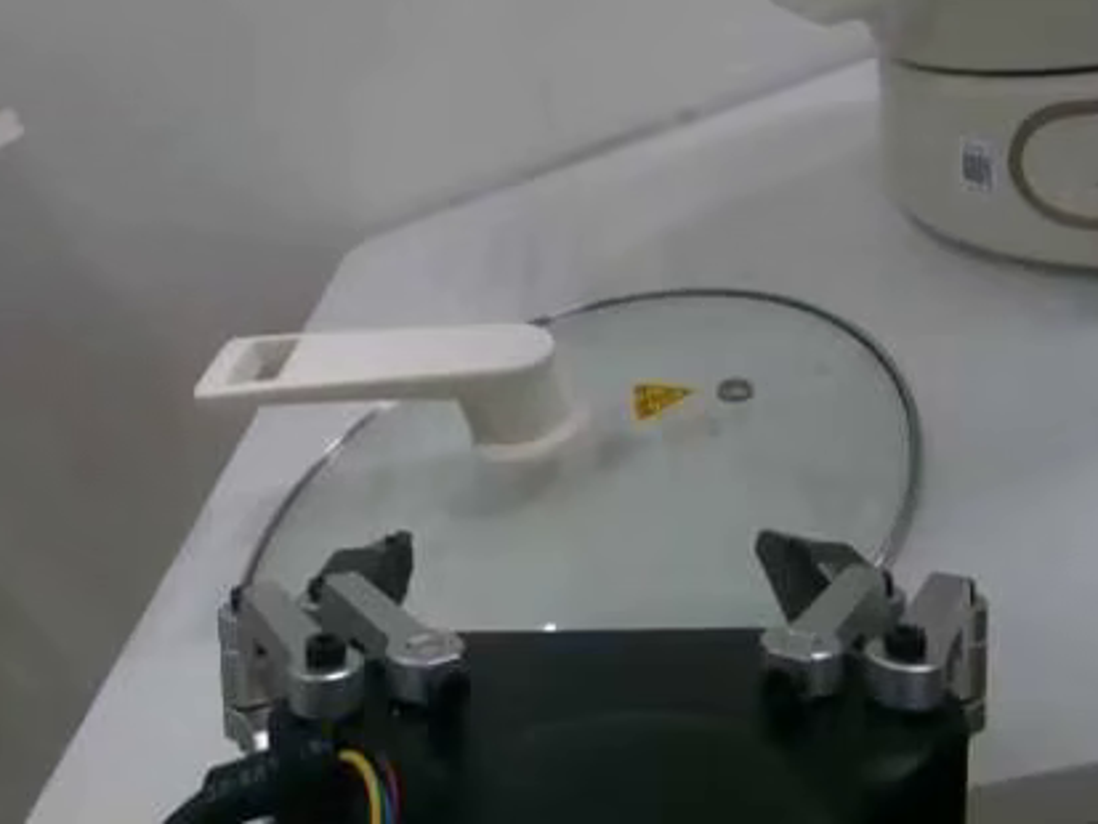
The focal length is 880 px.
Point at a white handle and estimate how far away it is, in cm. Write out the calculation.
Location: (389, 368)
Opposite edges: (195, 393), (570, 393)
Apparent size = 570 − 195 = 375 px
Actual size ≈ 14.7 cm
Distance = focal length × actual size / apparent size = 880 × 14.7 / 375 = 34.5 cm
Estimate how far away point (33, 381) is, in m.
0.877
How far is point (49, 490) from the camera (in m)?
0.937
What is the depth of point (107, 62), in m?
0.734
